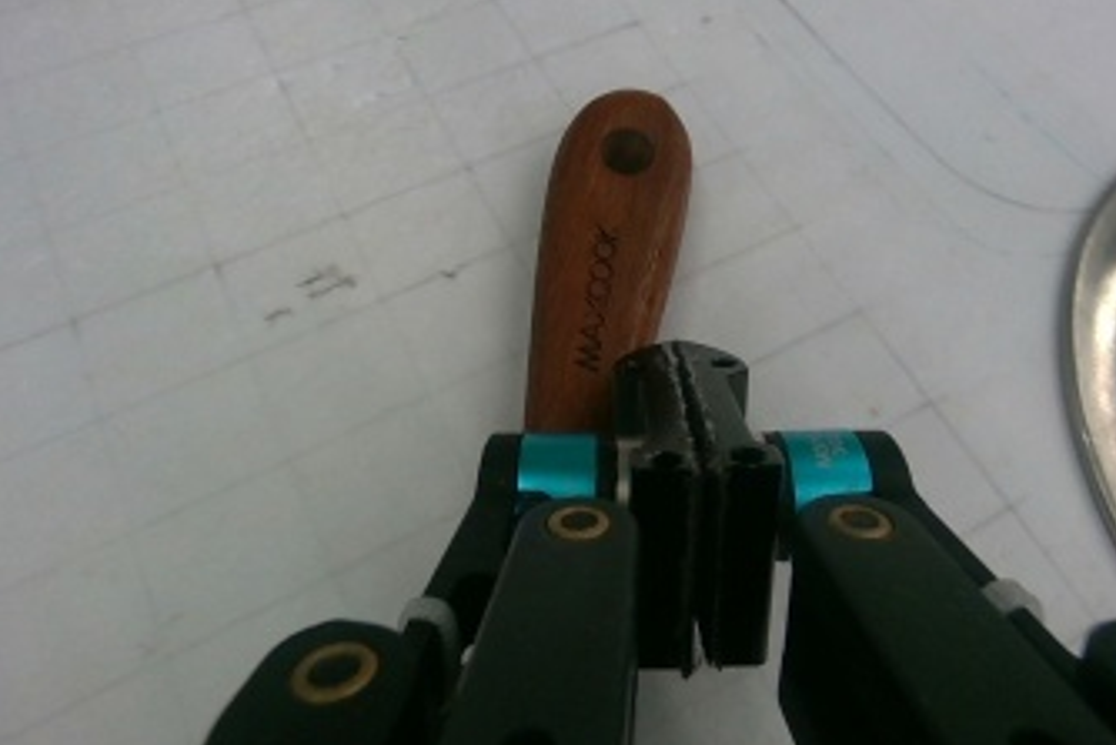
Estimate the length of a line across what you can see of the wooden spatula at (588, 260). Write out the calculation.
True span ~ 1.8 cm
Edges: (540, 252), (668, 274)
Span in the image = sqrt((668 - 540)**2 + (274 - 252)**2) = 130 px
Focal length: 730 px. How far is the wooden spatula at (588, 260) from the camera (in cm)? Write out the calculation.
Depth = focal length * true span / span in the image = 730 * 1.8 / 130 = 10.1 cm
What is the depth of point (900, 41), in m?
0.152
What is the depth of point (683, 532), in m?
0.072
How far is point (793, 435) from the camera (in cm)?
7.8
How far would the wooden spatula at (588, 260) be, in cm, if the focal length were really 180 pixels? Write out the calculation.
Depth = focal length * true span / span in the image = 180 * 1.8 / 130 = 2.5 cm
